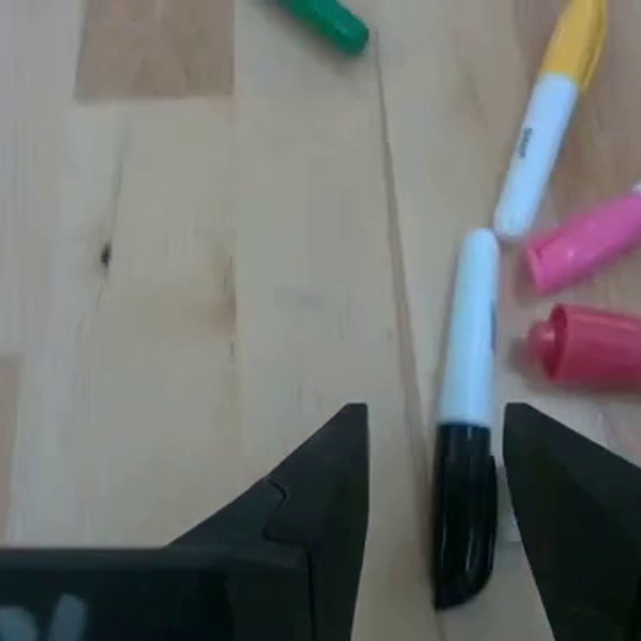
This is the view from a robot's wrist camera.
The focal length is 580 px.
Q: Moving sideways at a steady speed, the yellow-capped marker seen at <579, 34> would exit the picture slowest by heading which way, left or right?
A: left
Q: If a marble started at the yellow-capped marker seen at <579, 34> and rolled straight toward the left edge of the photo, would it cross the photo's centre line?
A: yes
